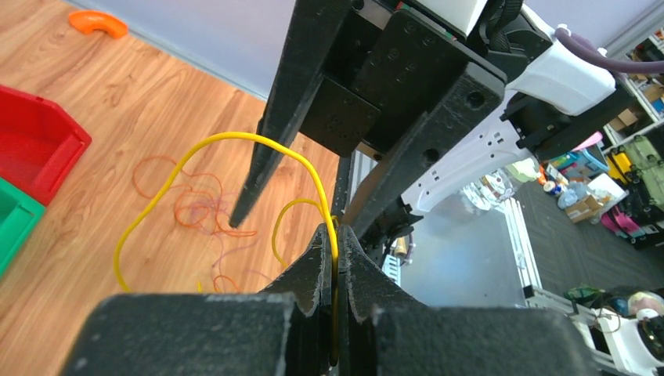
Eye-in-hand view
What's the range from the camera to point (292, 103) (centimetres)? 16 centimetres.
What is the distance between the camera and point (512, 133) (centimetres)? That's 46 centimetres.
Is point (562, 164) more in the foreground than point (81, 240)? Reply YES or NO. NO
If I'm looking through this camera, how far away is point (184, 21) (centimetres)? Maybe 71 centimetres.
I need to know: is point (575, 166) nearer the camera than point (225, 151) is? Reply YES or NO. NO
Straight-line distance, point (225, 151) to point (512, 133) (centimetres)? Straight line: 48 centimetres.
